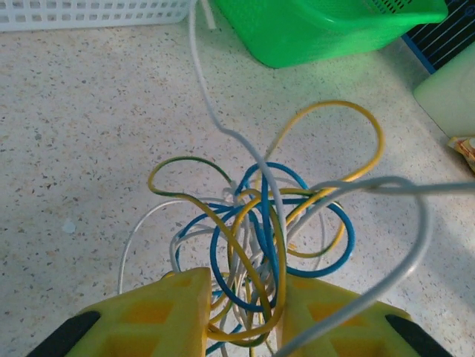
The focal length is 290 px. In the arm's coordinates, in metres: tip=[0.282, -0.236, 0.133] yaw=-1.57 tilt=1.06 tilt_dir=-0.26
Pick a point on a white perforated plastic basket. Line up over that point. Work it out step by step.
White perforated plastic basket: at (20, 15)
Spot straight below the gripper: (241, 284)
Gap right in the picture ≈ -0.140 m
Gap up in the picture ≈ 0.191 m
Picture right, in the arm's axes = (cos(yaw), sin(yaw)) = (cos(-1.57), sin(-1.57)) = (0.001, -1.000)
Picture up, in the arm's axes = (-sin(yaw), cos(yaw)) = (1.000, 0.001)
Move = gap right × picture right + gap up × picture up = -0.140 × (0.001, -1.000) + 0.191 × (1.000, 0.001) = (0.191, 0.140) m
New position = tip + move = (0.282, -0.236) + (0.191, 0.140) = (0.473, -0.096) m
Distance to move = √(0.191² + 0.140²) = 0.237 m
Lined up before the move (within 0.02 m)? 0.237 ≥ 0.02, so no
